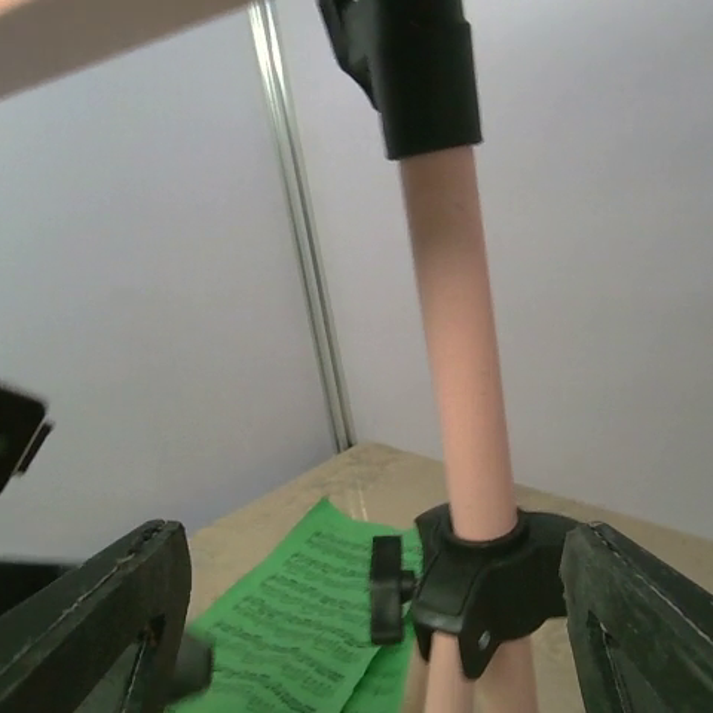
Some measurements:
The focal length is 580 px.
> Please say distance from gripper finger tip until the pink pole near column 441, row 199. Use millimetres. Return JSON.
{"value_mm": 84}
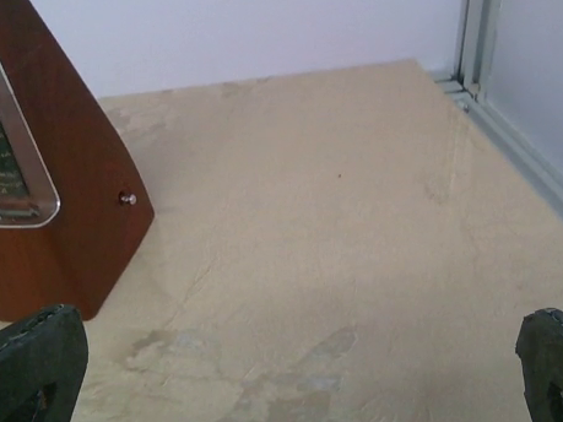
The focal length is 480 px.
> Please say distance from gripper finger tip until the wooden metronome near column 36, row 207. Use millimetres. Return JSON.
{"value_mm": 202}
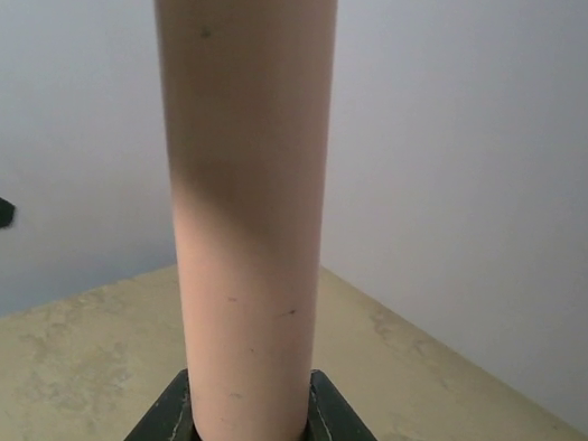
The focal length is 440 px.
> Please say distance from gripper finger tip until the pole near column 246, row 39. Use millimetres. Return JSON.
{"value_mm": 73}
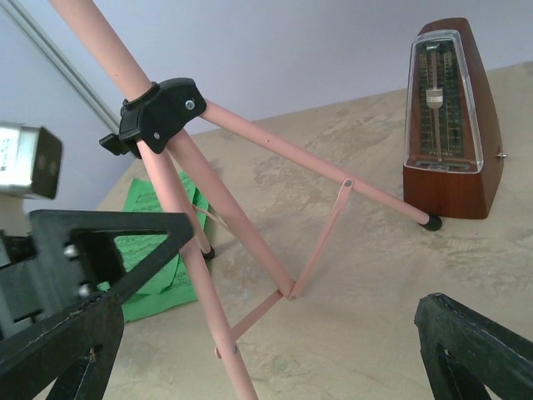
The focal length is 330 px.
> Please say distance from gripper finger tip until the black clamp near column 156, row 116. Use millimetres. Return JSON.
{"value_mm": 152}
